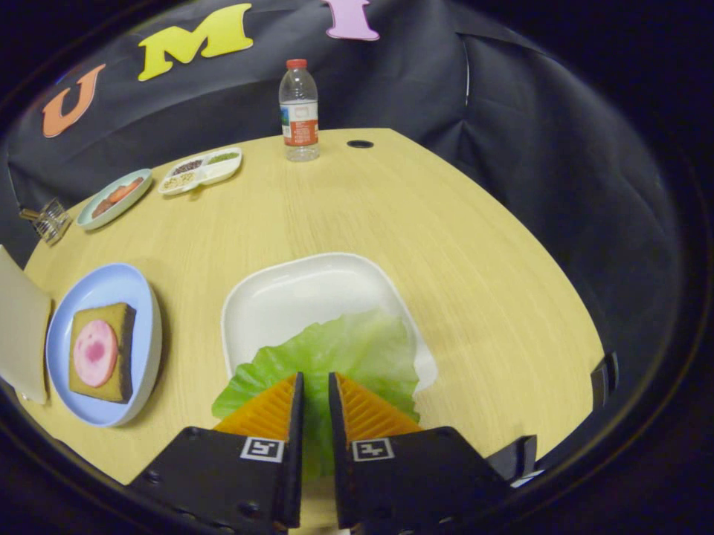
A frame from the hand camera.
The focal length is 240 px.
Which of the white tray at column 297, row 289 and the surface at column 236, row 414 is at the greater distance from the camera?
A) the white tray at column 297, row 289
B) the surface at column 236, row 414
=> A
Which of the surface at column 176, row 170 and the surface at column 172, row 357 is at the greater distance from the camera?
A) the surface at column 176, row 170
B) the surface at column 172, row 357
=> A
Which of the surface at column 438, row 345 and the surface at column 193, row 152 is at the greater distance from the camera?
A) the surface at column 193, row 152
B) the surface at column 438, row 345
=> A
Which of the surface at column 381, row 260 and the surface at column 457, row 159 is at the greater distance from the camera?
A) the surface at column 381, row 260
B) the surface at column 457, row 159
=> B
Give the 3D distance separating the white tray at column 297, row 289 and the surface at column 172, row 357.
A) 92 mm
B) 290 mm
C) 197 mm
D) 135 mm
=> D
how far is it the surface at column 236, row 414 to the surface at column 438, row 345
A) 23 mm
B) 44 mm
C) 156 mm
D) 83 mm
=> C
